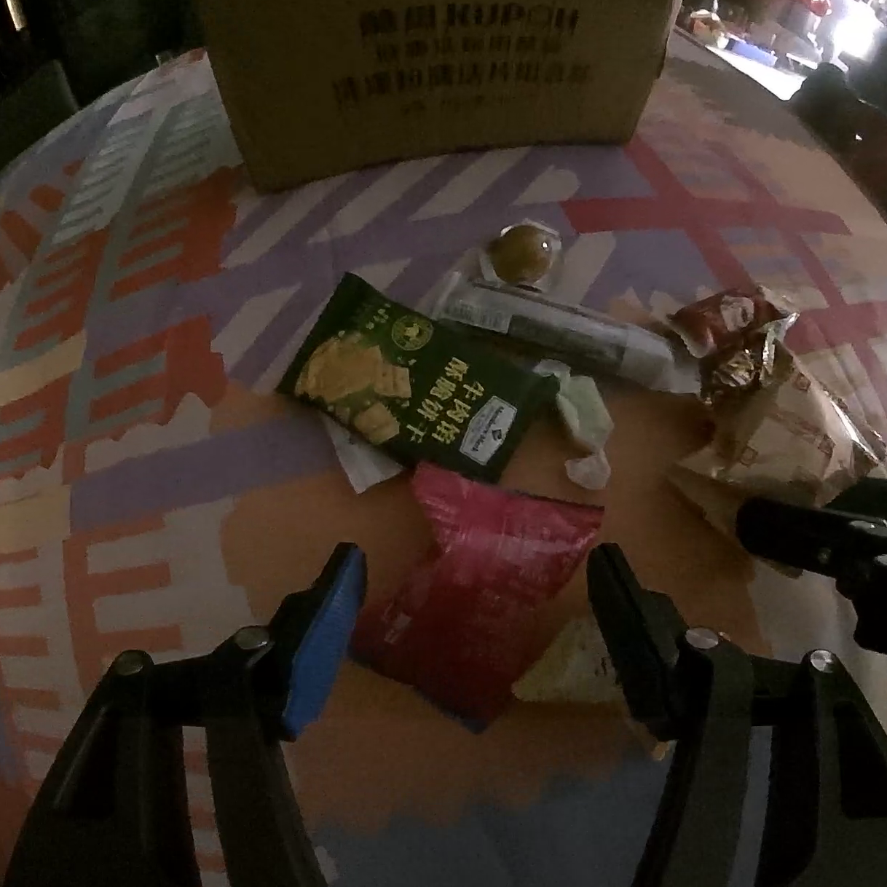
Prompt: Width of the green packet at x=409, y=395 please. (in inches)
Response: Just about 1.9 in.

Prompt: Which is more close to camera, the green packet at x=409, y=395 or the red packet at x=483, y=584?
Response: The red packet sits closer.

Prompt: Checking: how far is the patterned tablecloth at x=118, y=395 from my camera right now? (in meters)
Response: Approximately 0.155 m.

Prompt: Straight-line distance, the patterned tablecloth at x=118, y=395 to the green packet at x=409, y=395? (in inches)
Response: Close to 5.6 in.

